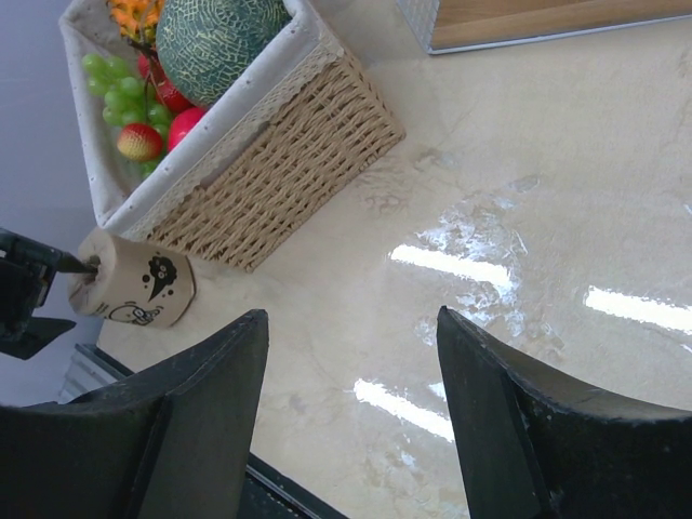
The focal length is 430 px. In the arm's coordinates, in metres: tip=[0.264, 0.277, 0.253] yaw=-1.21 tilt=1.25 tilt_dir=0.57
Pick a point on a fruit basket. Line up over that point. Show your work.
Fruit basket: pixel (301, 123)
Going straight down, the gripper lands at: (509, 364)
Error right in the picture ~ -0.124 m
Error up in the picture ~ 0.199 m
Picture right, in the arm's axes = (cos(yaw), sin(yaw)) = (cos(-1.21), sin(-1.21)) = (0.353, -0.936)
Picture up, in the arm's axes = (-sin(yaw), cos(yaw)) = (0.936, 0.353)
Move = error right * picture right + error up * picture up = -0.124 * (0.353, -0.936) + 0.199 * (0.936, 0.353) = (0.142, 0.186) m
Goal = tip + move = (0.264, 0.277) + (0.142, 0.186) = (0.406, 0.463) m
Distance to move = sqrt(0.142**2 + 0.186**2) = 0.234 m
Lined up before moving (within 0.02 m)? 0.234 >= 0.02, so no
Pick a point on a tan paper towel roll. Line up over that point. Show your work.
Tan paper towel roll: pixel (143, 285)
Going straight down, the gripper lands at: (509, 364)
Error right in the picture ~ -0.388 m
Error up in the picture ~ 0.102 m
Picture right, in the arm's axes = (cos(yaw), sin(yaw)) = (cos(-1.21), sin(-1.21)) = (0.353, -0.936)
Picture up, in the arm's axes = (-sin(yaw), cos(yaw)) = (0.936, 0.353)
Move = error right * picture right + error up * picture up = -0.388 * (0.353, -0.936) + 0.102 * (0.936, 0.353) = (-0.041, 0.399) m
Goal = tip + move = (0.264, 0.277) + (-0.041, 0.399) = (0.223, 0.676) m
Distance to move = sqrt((-0.041)**2 + 0.399**2) = 0.401 m
Lined up before moving (within 0.02 m)? 0.401 >= 0.02, so no
